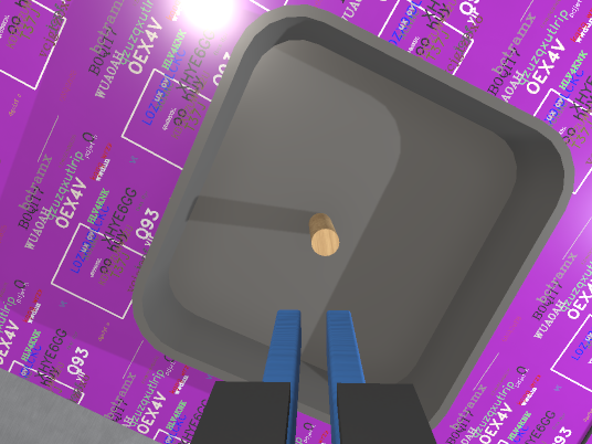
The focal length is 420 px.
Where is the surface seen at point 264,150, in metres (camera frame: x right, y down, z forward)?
(-0.028, -0.064, 0.375)

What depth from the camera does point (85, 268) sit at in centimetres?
40.0

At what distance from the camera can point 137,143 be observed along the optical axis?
14.84 inches

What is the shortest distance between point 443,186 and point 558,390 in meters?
0.247

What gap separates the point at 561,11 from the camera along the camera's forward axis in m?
0.354

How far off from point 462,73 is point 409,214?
0.438 feet

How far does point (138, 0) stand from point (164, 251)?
21.5 centimetres

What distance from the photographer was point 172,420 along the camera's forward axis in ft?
1.413

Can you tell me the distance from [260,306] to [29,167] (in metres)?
0.246

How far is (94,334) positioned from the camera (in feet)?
1.353

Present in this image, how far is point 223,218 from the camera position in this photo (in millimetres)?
387

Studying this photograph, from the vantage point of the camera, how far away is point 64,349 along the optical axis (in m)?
0.416

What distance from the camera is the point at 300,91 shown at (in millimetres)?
365

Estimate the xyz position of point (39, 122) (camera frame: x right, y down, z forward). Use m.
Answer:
(-0.229, -0.089, 0.373)
